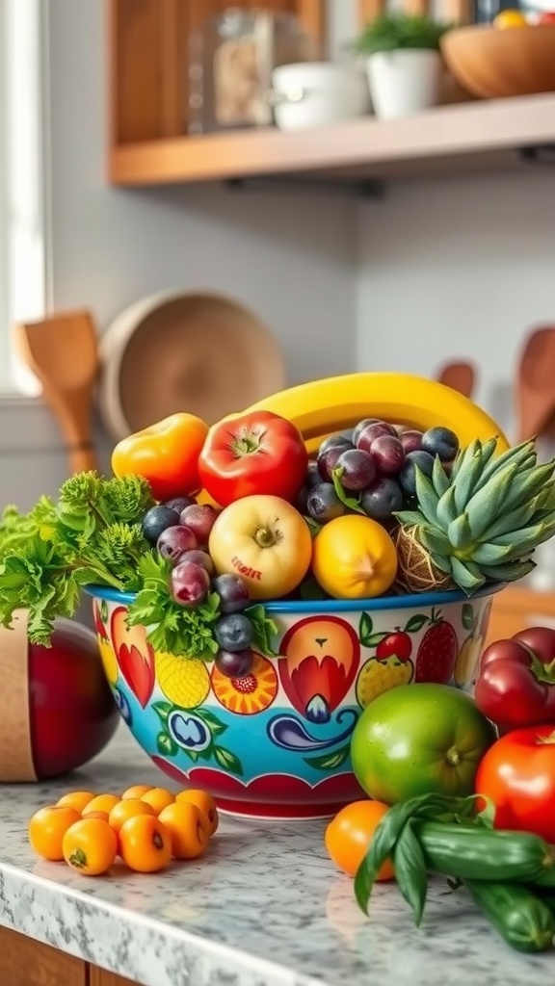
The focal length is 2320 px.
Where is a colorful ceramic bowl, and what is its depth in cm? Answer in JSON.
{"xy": [284, 693], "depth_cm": 153.9}
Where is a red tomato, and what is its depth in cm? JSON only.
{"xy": [252, 458], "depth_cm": 155.2}
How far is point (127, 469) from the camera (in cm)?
161.2
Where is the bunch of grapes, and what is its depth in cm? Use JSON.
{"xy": [199, 576], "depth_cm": 149.6}
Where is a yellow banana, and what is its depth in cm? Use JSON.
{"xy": [381, 402], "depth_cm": 171.1}
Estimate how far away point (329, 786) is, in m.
1.58
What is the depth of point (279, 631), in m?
1.53
